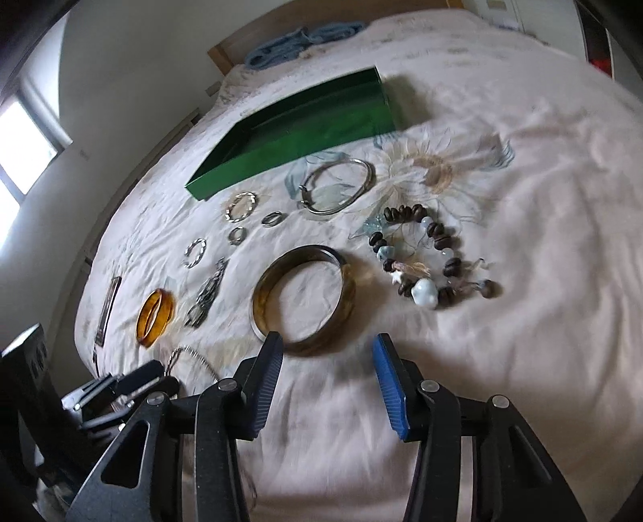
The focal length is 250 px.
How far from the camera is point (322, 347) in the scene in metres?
0.136

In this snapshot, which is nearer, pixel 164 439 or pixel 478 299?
pixel 164 439

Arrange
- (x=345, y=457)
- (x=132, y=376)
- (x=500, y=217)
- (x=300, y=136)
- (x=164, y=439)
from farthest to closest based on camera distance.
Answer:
1. (x=300, y=136)
2. (x=132, y=376)
3. (x=500, y=217)
4. (x=345, y=457)
5. (x=164, y=439)

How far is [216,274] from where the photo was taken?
0.217m

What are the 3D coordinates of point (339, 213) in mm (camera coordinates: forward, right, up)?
(186, 9, 46)

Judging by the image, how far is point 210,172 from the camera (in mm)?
287

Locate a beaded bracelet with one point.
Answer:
[422,257]

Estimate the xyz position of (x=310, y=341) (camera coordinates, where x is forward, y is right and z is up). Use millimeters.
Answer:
(135, -9, -38)

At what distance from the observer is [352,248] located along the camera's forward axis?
0.532 feet

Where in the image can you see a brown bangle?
(306, 297)

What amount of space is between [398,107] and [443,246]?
21.8 cm

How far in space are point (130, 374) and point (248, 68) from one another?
174.7 cm

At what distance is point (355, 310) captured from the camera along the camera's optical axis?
140 millimetres

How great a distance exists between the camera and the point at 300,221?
0.656ft

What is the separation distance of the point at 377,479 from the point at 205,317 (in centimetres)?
17.8

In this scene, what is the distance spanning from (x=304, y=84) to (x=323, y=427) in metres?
0.714

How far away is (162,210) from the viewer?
44.0cm

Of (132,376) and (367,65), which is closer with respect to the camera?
(132,376)

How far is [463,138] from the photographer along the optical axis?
6.75 inches
